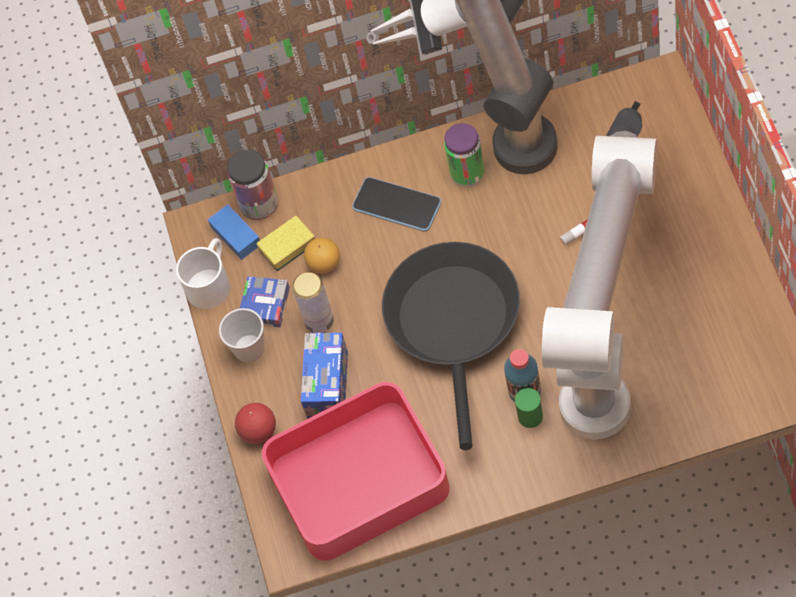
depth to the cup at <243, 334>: 12.5 feet
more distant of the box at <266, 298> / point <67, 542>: point <67, 542>
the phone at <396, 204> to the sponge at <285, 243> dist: 0.7 feet
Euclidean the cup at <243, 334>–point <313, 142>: 1.8 feet
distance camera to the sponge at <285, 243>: 12.6 feet
